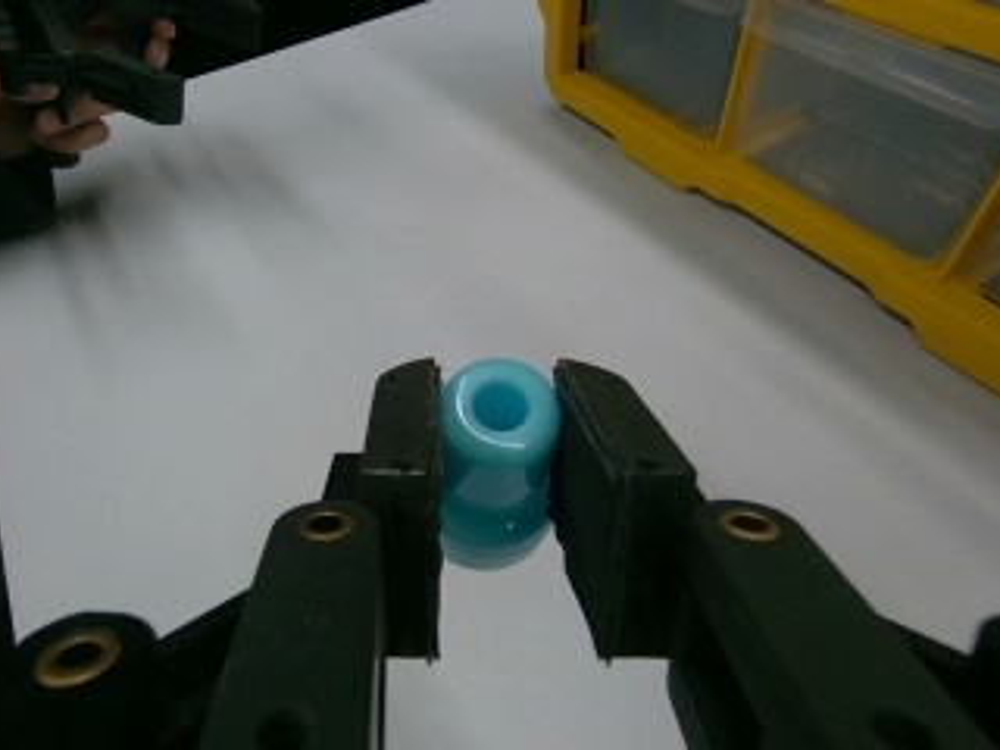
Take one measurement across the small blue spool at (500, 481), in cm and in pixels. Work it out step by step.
Physical span ≈ 3.2 cm
Opposite edges: (500, 360), (500, 567)
Span in the image = 567 - 360 = 207 px
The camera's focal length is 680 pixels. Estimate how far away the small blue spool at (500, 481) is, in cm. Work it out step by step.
Depth = focal length * physical span / span in the image = 680 * 3.2 / 207 = 10.5 cm
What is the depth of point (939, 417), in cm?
25.8
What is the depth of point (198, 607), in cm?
23.8
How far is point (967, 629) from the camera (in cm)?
20.7
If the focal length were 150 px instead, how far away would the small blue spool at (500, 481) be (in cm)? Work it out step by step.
Depth = focal length * physical span / span in the image = 150 * 3.2 / 207 = 2.3 cm
